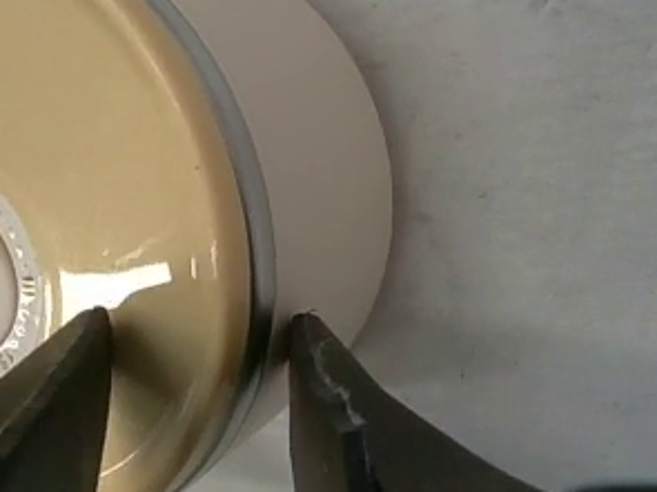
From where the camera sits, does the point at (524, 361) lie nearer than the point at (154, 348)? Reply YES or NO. NO
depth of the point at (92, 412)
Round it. around 13cm
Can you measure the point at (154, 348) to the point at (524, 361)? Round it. around 8cm
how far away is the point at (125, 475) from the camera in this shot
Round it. around 14cm
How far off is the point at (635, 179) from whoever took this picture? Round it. around 16cm
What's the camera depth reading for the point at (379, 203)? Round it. around 18cm
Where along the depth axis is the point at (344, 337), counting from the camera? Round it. around 18cm
